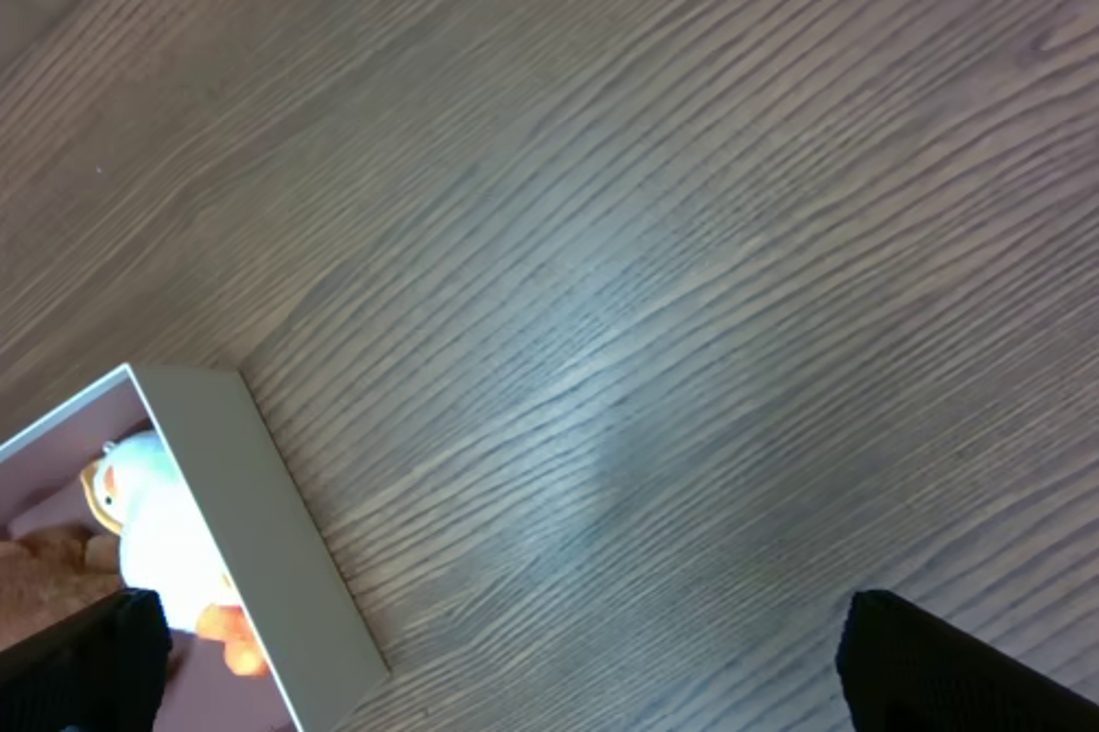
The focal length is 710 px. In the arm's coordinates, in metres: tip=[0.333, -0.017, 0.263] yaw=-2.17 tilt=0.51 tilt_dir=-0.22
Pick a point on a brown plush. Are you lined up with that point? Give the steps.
Brown plush: pixel (44, 573)
Spot straight below the gripper: (602, 464)
Gap right in the image ≈ -0.277 m
Gap up in the image ≈ -0.059 m
Image right, in the arm's axes = (cos(yaw), sin(yaw)) = (cos(-2.17), sin(-2.17)) = (-0.564, -0.826)
Image up, in the arm's axes = (-sin(yaw), cos(yaw)) = (0.826, -0.564)
Move = gap right × image right + gap up × image up = -0.277 × (-0.564, -0.826) + (-0.059) × (0.826, -0.564) = (0.107, 0.262) m
Target = tip + move = (0.333, -0.017) + (0.107, 0.262) = (0.440, 0.245) m
Length of the move = √(0.107² + 0.262²) = 0.283 m
Lined up (within 0.02 m)? 0.283 ≥ 0.02, so no
